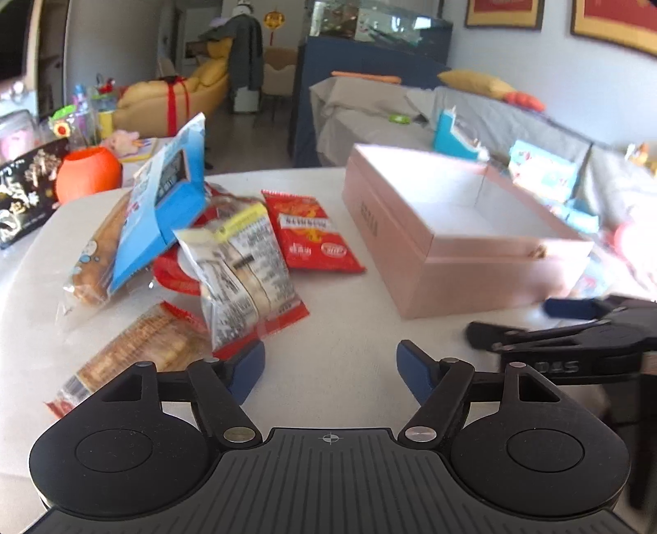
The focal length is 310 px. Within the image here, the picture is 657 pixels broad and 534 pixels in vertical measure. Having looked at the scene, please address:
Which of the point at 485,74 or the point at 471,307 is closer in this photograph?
the point at 471,307

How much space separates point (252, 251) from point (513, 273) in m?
0.184

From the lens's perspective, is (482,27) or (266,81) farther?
(266,81)

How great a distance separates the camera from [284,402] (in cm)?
14.6

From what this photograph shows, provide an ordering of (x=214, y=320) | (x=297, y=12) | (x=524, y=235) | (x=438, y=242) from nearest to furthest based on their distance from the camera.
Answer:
(x=214, y=320) → (x=438, y=242) → (x=524, y=235) → (x=297, y=12)

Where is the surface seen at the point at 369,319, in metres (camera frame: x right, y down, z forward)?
(0.027, 0.032, 0.202)

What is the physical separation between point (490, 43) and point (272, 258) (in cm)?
198.5

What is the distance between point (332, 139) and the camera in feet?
4.803

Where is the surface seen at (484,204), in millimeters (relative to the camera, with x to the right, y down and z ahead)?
(207, -89, 369)

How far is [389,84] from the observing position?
1.526 m

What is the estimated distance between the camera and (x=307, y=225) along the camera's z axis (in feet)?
0.874

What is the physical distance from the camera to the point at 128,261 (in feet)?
0.534

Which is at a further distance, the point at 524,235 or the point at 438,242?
the point at 524,235

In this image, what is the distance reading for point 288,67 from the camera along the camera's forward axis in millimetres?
2363

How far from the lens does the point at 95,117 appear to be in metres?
0.531

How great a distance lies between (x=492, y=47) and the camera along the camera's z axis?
1.250 m

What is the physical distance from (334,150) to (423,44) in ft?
3.782

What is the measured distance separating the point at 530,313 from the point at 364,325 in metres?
0.153

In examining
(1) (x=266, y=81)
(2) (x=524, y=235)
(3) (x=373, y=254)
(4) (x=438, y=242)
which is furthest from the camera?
(1) (x=266, y=81)

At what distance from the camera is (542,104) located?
101.1 cm

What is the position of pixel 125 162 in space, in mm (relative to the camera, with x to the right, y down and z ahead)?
(-606, -325, 726)

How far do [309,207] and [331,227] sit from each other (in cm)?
3.8

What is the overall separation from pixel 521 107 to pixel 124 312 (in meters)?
1.539
